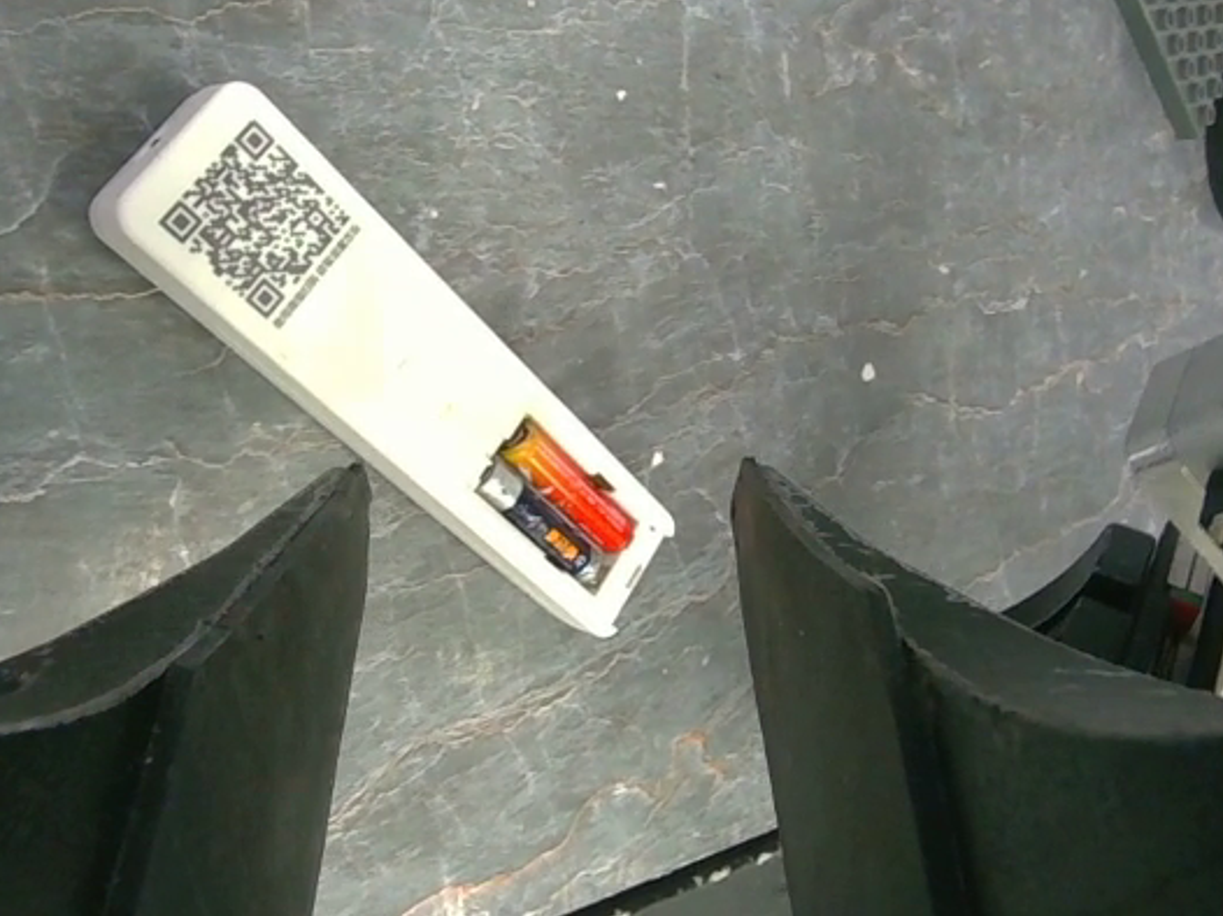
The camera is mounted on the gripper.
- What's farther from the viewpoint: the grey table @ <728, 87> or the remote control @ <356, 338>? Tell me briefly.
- the grey table
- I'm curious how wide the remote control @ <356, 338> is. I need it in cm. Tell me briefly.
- It's about 3.6 cm across.
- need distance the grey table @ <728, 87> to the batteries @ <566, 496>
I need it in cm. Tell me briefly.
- Around 12.7 cm.
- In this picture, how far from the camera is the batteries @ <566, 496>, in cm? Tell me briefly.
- 23.0 cm from the camera.
